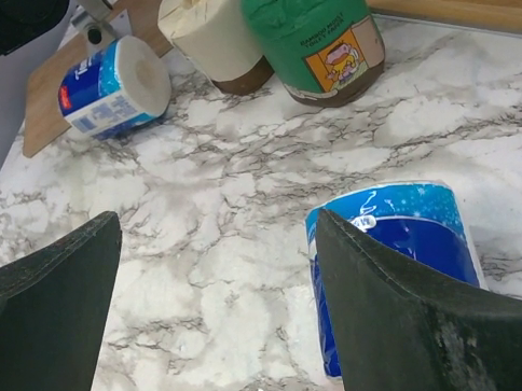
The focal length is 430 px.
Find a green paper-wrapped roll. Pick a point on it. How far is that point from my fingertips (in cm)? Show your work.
Where the fingertips would meet: at (216, 220), depth ≈ 14.9 cm
Green paper-wrapped roll: at (306, 11), depth ≈ 34.4 cm
Ahead = object depth - fingertip depth = 34.4 - 14.9 = 19.5 cm
Right of the fingertips ≈ 6.6 cm
Down from the fingertips ≈ -14.4 cm
Straight-line distance = sqrt(ahead^2 + right^2 + down^2) = sqrt(19.5^2 + 6.6^2 + (-14.4)^2) = 25.1 cm
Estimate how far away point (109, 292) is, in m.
0.14
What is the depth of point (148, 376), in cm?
41.9
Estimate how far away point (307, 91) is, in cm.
42.1
